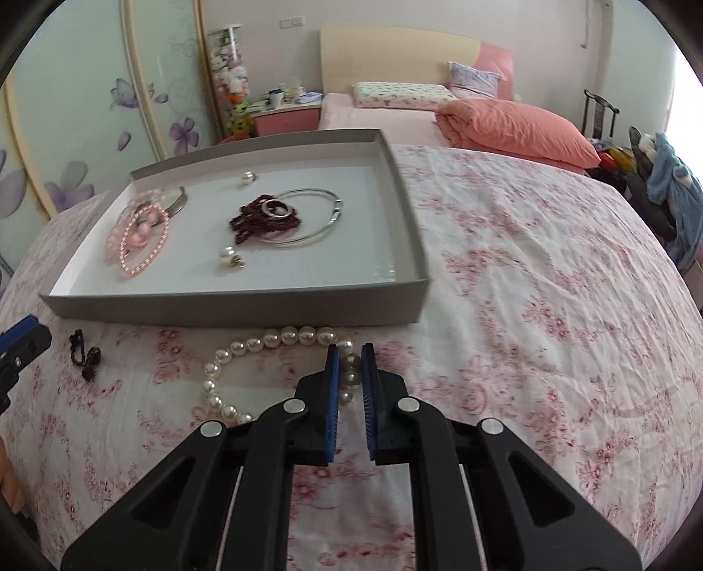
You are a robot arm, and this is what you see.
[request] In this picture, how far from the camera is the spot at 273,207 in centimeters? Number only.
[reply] 19.7
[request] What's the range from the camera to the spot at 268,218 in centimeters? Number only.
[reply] 18.5
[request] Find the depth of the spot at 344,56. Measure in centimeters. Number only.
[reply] 142.4
